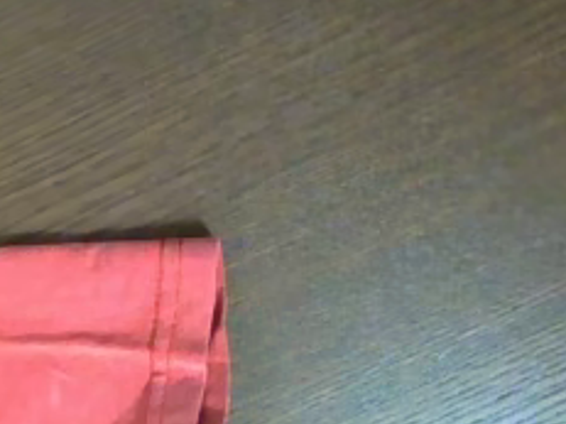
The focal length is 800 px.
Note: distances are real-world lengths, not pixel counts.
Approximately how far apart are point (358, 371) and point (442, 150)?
7.8 cm

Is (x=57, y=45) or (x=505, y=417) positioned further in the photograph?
(x=505, y=417)

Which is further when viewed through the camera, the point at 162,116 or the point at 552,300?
the point at 552,300

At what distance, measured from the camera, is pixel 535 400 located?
282mm

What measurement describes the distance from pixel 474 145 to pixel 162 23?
110 millimetres

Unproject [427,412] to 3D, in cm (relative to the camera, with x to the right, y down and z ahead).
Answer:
(4.6, 6.6, 27.6)

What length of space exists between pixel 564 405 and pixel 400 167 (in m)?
0.10

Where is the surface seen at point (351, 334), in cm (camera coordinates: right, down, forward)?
(2.1, 4.0, 27.1)

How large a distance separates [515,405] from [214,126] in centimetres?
13.6

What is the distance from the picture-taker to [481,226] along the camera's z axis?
0.28m

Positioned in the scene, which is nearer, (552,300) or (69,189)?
(69,189)

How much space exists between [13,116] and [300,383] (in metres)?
0.13

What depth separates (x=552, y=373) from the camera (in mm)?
282

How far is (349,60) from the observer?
27.0 centimetres

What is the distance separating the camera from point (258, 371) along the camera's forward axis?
0.27m

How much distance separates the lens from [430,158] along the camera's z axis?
0.27 m

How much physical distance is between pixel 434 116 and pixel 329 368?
90 millimetres

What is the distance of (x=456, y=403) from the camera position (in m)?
0.28

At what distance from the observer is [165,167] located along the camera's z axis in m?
0.26

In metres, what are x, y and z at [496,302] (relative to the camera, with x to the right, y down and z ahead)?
(0.068, 0.030, 0.279)

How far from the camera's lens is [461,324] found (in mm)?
277
